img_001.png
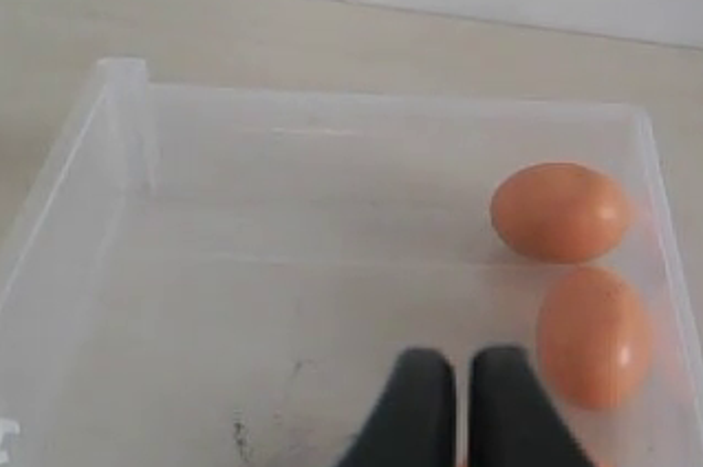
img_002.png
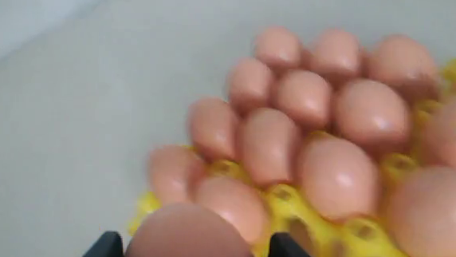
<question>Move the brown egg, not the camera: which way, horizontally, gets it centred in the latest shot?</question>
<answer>Left</answer>
